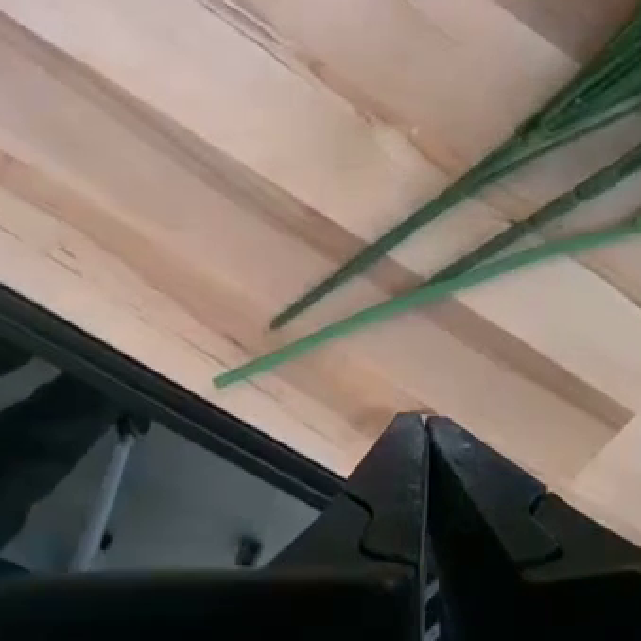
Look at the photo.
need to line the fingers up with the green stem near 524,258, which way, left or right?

Right.

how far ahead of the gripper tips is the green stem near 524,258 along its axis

11.7 cm.

